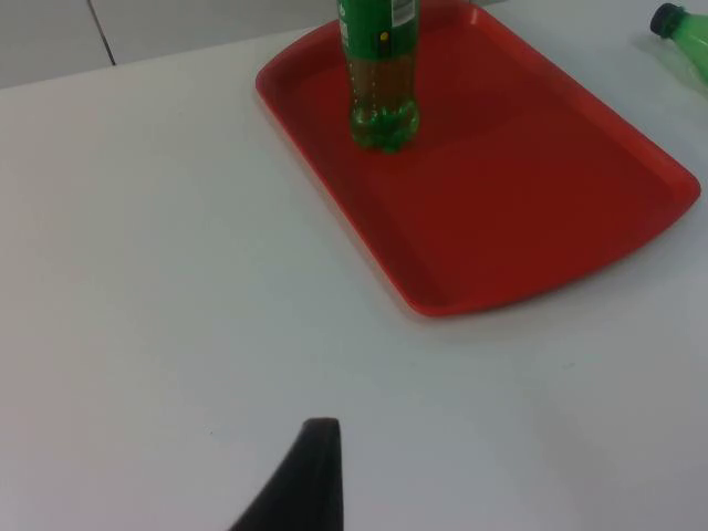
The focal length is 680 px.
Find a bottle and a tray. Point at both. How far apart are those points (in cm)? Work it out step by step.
Bottle: pixel (379, 28), depth: about 49.2 cm
Tray: pixel (524, 187), depth: about 55.5 cm
Gap across the image: about 16.1 cm
Depth gap = 55.5 - 49.2 = 6.3 cm
Straight-line distance = sqrt(gap across the image^2 + depth gap^2) = sqrt(16.1^2 + 6.3^2) = 17.3 cm
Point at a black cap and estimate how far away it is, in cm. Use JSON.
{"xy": [667, 17], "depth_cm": 63.4}
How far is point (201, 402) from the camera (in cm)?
45.0
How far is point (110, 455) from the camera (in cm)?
43.0
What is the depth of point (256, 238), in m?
0.540
